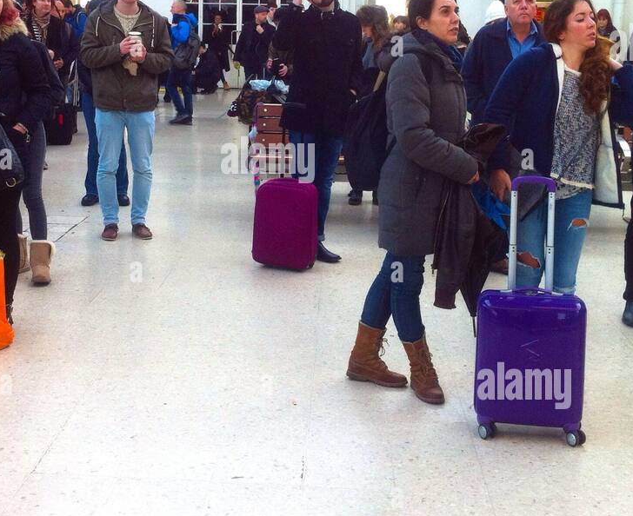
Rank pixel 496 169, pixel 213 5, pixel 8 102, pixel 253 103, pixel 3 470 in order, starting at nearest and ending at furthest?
pixel 3 470 < pixel 496 169 < pixel 8 102 < pixel 253 103 < pixel 213 5

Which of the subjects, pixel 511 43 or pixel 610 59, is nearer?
pixel 610 59

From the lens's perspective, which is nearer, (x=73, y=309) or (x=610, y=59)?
(x=610, y=59)

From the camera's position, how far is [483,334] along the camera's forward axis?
4.24 meters

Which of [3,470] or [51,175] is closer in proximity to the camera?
[3,470]

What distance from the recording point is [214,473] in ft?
12.9

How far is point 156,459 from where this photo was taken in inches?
159

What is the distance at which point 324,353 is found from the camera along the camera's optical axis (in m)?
5.42

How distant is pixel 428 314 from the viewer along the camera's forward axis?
6229 millimetres

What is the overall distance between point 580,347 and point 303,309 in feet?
7.58

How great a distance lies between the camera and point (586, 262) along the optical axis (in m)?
7.63

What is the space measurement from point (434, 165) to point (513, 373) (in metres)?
0.89

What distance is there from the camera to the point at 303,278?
6974mm

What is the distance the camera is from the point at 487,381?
4.27m

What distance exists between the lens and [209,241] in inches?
313

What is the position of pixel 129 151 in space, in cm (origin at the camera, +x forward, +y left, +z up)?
(771, 138, 79)

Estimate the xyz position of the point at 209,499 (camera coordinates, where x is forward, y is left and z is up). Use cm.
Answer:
(371, 37, -84)

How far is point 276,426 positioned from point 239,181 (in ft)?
21.4

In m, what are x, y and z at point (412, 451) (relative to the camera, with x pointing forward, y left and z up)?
(4.22, -0.38, -0.76)

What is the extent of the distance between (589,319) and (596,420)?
167 centimetres

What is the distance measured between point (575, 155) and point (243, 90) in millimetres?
10949

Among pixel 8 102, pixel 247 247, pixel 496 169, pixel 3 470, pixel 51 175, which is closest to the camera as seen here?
pixel 3 470

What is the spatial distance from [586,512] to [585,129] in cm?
198
